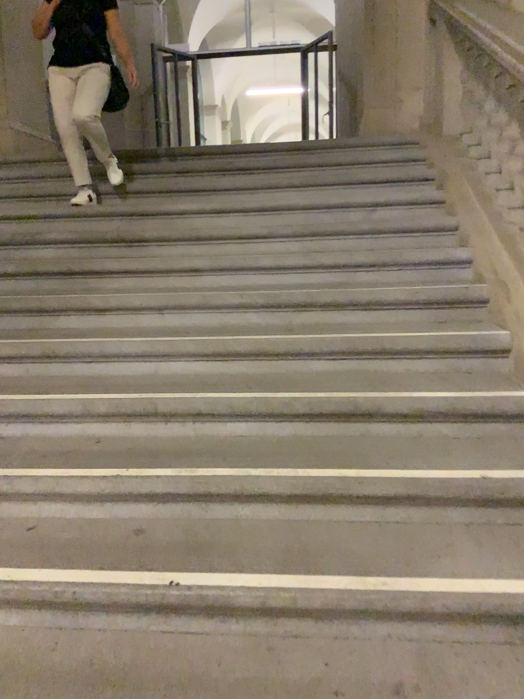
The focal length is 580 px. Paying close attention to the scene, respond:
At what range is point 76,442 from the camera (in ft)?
6.72

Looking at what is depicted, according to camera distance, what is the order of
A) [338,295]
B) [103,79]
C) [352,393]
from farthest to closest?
[103,79]
[338,295]
[352,393]

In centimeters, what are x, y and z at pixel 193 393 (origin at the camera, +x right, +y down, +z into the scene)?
(-25, 19, 218)

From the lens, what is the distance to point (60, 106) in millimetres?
3461

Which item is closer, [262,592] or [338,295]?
[262,592]

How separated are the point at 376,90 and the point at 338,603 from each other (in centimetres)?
393

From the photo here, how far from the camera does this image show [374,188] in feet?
12.1

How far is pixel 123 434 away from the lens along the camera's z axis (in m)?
2.06

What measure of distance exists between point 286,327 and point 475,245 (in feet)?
3.33

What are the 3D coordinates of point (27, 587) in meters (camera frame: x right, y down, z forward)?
(-0.62, 0.65, 1.53)

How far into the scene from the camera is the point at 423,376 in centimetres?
213

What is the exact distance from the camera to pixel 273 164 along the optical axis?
4074 mm

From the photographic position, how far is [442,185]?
349 cm

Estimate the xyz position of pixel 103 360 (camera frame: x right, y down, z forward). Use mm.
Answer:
(-647, 77, 2389)

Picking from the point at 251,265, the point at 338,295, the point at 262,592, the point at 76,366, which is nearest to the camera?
the point at 262,592

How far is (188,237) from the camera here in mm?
3260

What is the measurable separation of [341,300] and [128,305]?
3.22ft

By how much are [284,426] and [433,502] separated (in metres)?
0.56

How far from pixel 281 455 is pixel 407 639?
0.66 metres

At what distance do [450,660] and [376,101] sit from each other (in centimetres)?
394

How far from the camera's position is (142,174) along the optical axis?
13.2ft

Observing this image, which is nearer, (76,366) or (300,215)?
(76,366)

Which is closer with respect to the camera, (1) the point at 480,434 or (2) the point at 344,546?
(2) the point at 344,546
